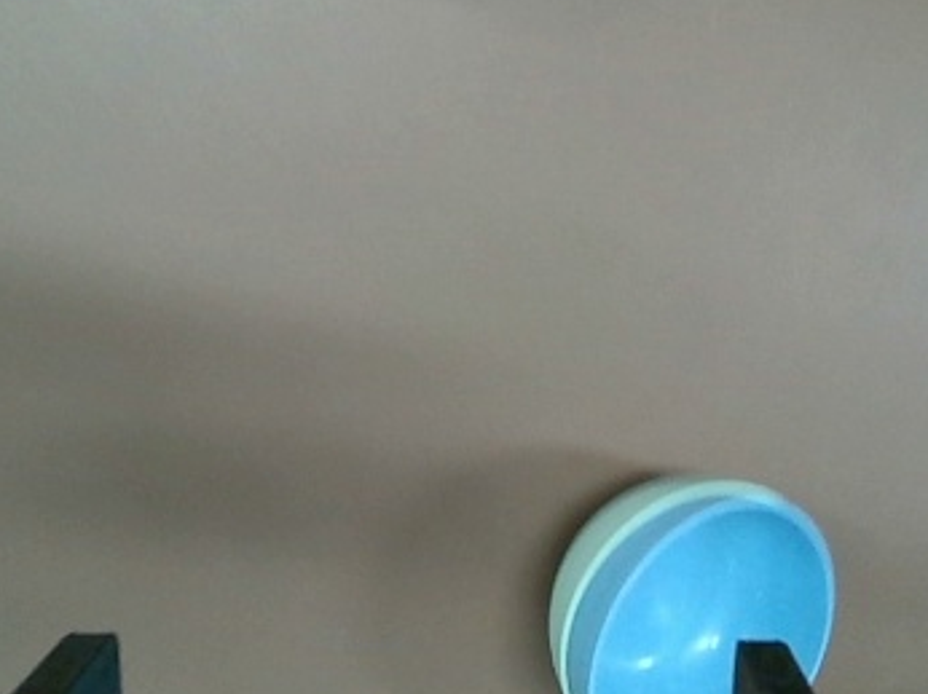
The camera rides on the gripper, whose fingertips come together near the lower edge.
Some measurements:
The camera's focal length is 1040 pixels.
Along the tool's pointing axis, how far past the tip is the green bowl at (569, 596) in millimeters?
284 millimeters.
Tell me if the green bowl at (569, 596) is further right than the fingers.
Yes.
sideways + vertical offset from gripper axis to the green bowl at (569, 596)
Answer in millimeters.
Right: 42 millimeters; down: 107 millimeters.
